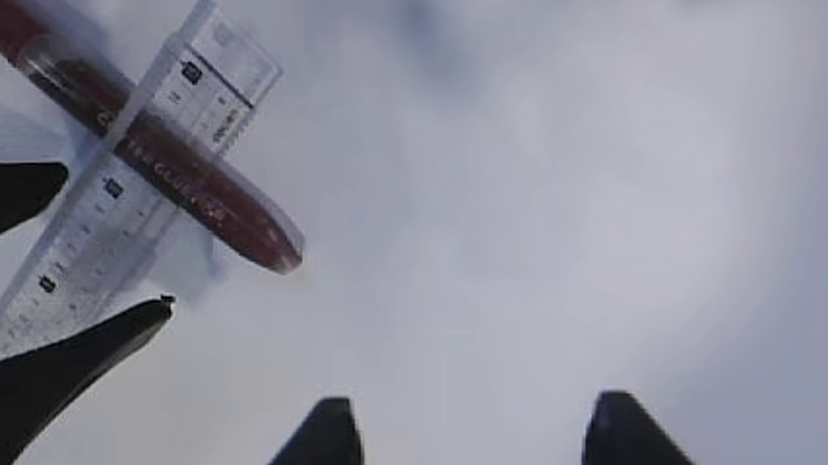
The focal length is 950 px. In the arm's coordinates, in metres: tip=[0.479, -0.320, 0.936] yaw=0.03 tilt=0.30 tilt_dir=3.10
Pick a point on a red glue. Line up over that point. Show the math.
Red glue: at (222, 212)
Where the gripper would land: (618, 119)
Error right in the picture ≈ -0.110 m
Error up in the picture ≈ -0.034 m
Picture right, in the arm's axes = (cos(yaw), sin(yaw)) = (cos(0.03), sin(0.03)) = (1.000, 0.030)
Picture up, in the arm's axes = (-sin(yaw), cos(yaw)) = (-0.030, 1.000)
Move = error right × picture right + error up × picture up = -0.110 × (1.000, 0.030) + (-0.034) × (-0.030, 1.000) = (-0.109, -0.037) m
Target = tip + move = (0.479, -0.320) + (-0.109, -0.037) = (0.370, -0.357) m
Distance to move = √((-0.109)² + (-0.037)²) = 0.115 m
Lined up before moving (within 0.02 m)? 0.115 ≥ 0.02, so no
